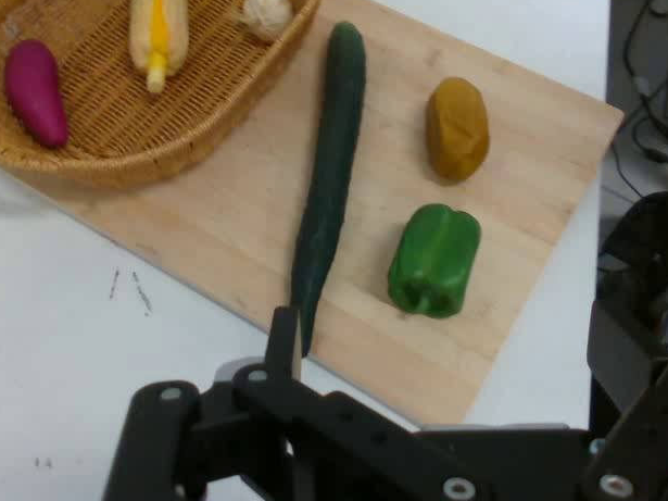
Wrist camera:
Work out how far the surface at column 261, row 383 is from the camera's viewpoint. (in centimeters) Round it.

about 13 centimeters

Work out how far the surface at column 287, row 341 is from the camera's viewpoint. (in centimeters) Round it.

about 15 centimeters

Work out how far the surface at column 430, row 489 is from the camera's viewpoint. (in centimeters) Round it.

about 9 centimeters

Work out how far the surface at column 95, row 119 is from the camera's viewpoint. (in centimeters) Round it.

about 63 centimeters

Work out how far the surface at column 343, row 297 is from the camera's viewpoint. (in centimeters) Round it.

about 56 centimeters

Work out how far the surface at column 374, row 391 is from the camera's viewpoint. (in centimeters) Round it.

about 53 centimeters

